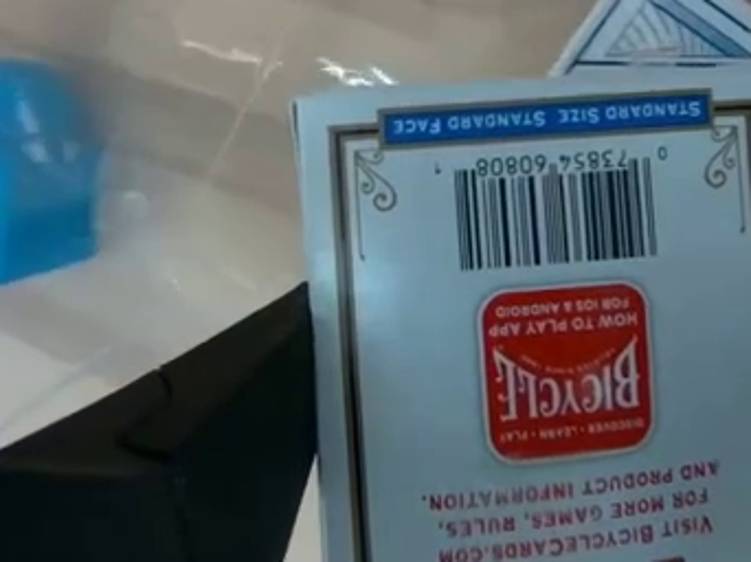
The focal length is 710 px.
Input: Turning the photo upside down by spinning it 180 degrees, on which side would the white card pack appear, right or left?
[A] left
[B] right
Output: [A]
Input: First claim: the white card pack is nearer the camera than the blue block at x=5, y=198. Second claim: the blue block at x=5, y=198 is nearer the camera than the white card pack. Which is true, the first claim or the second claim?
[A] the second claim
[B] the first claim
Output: [B]
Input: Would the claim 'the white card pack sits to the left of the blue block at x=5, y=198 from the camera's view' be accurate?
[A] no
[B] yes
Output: [A]
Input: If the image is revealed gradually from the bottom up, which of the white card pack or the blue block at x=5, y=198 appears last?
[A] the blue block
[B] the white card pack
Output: [A]
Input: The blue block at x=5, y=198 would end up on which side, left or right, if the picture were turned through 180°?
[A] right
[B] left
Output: [A]
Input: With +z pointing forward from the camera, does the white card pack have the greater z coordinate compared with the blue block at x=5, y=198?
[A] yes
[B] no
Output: [B]
